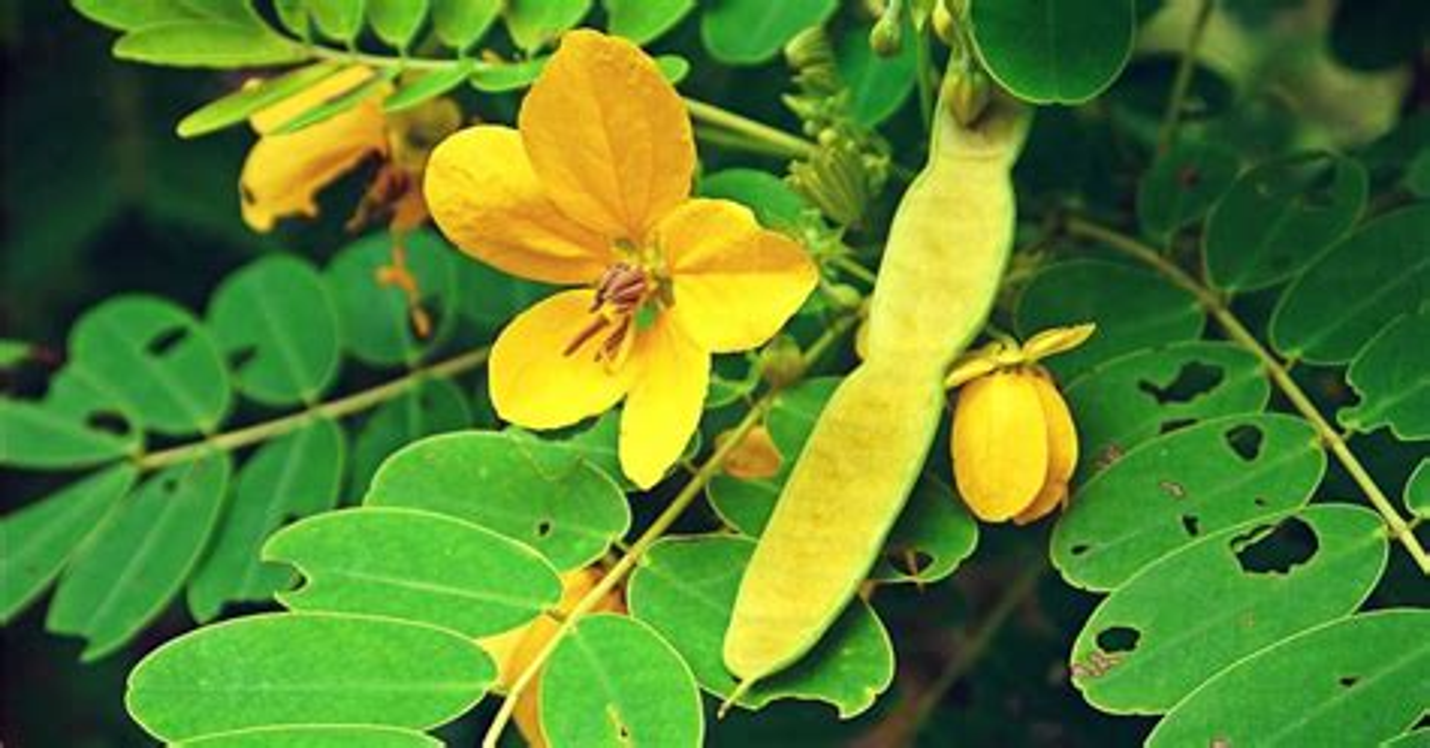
distance camera to the green leaf near [1226, 604] (inches) = 15
measured depth of the yellow flower near [613, 254] (inches) = 16
the flower center depth from viewpoint (inches) = 16
the yellow flower petal near [607, 137] camera distance (inches) = 16
the spot at pixel [583, 113] depth (from camera) (inches) = 16
true distance the yellow flower petal near [607, 137] to the green leaf near [1226, 604] (inches) = 3
measured depth of the long seed pod (inches) = 16
true distance the spot at pixel [523, 7] to the yellow flower near [613, 254] (inches) = 2
